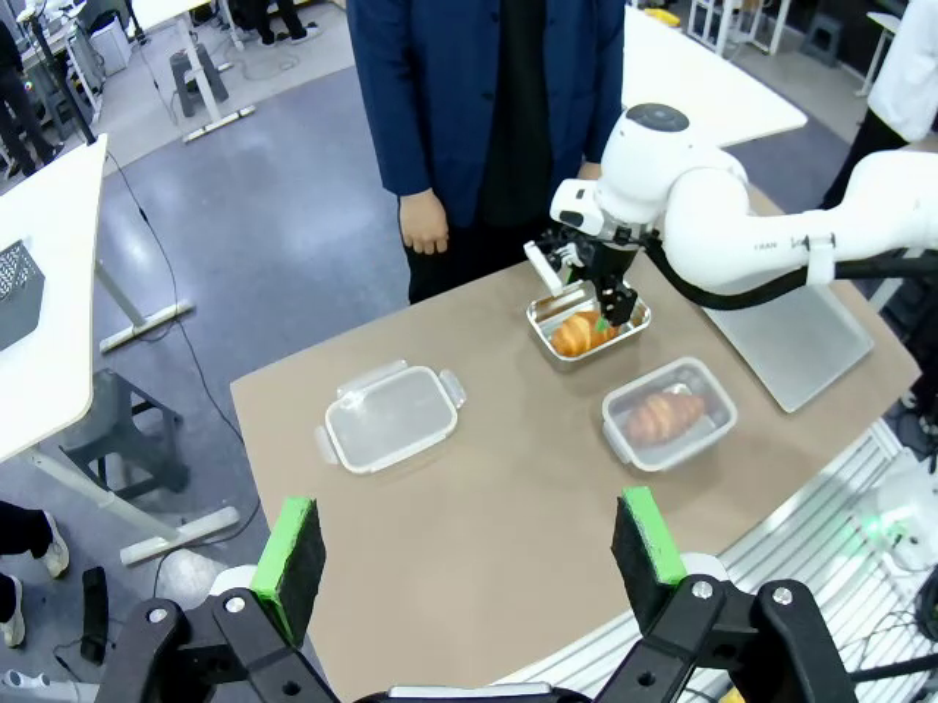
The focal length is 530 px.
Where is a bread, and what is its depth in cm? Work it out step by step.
Pixel: (575, 337)
Edges: (573, 315), (591, 348)
Span in pixels = sqrt((591 - 573)**2 + (348 - 315)**2) = 38 px
Physical span ~ 6.0 cm
Depth = focal length * physical span / span in pixels = 530 * 6.0 / 38 = 83.7 cm
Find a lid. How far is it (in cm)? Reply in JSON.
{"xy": [695, 413], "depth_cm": 76.4}
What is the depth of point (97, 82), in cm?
358.1
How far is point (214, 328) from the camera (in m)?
2.023
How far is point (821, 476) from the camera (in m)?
0.841
